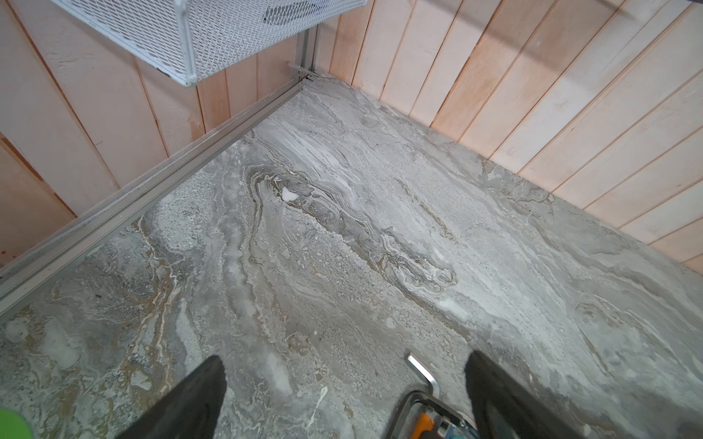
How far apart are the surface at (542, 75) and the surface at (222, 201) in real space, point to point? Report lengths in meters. roughly 0.519 m
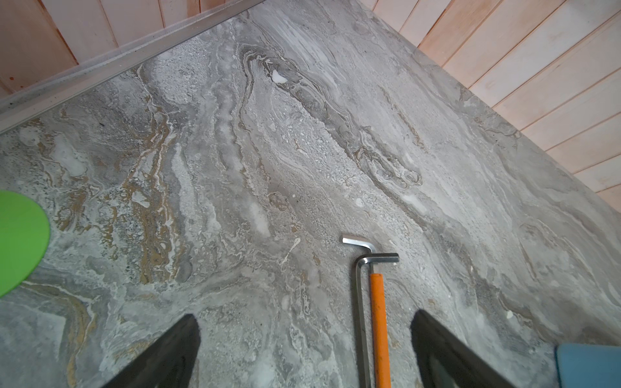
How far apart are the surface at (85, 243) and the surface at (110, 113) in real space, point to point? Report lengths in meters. roughly 0.112 m
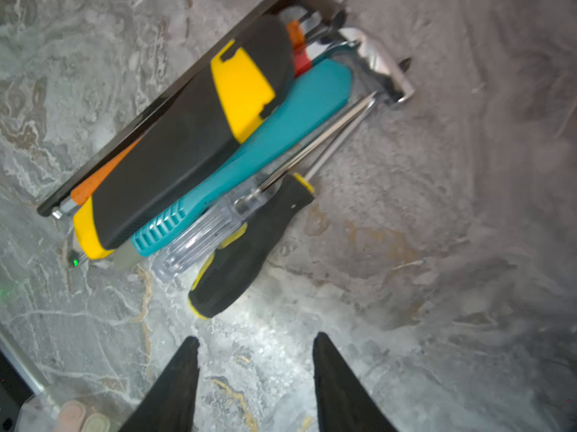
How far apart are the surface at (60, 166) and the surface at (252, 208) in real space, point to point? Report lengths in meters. roughly 0.134 m
